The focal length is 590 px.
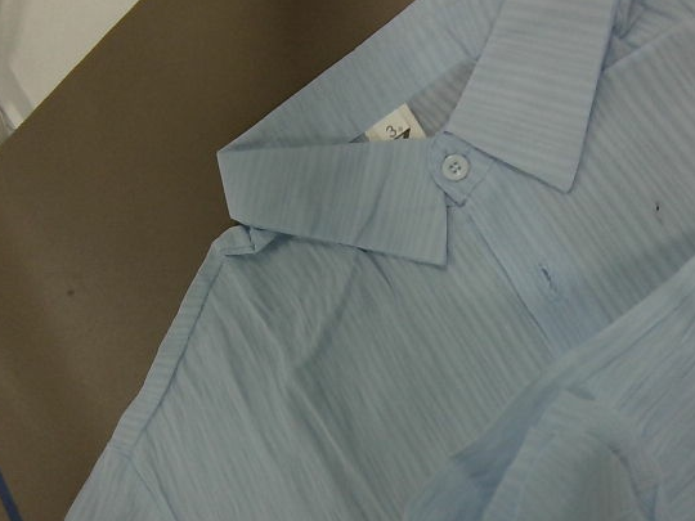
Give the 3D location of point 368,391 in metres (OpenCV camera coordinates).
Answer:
(0.011, 0.066, 0.298)

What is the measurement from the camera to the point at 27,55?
53.8 cm

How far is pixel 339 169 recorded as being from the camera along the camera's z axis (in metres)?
0.307

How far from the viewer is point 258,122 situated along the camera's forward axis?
1.075 feet

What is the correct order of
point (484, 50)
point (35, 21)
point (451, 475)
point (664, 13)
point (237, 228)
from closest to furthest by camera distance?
point (451, 475) < point (664, 13) < point (484, 50) < point (237, 228) < point (35, 21)

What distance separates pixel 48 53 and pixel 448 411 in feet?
1.551

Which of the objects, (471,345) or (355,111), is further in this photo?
(355,111)

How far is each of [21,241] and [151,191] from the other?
107 millimetres

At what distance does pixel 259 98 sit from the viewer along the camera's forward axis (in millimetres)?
328

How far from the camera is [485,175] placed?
0.920 ft

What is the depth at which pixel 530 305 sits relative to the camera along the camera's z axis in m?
0.269

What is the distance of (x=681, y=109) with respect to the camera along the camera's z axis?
251 mm

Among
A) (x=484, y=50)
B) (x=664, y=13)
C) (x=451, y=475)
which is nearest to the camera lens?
(x=451, y=475)

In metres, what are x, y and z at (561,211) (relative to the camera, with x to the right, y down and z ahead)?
(0.097, -0.022, 0.267)

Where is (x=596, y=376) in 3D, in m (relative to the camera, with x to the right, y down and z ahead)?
(0.099, 0.046, 0.235)

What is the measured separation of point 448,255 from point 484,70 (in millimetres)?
89

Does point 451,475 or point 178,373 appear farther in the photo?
point 178,373

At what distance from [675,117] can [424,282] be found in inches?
5.14

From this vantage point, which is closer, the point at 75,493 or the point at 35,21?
the point at 75,493

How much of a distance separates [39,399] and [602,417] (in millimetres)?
333

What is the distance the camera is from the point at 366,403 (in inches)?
11.75

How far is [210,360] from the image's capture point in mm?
335

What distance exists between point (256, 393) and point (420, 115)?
16.9cm
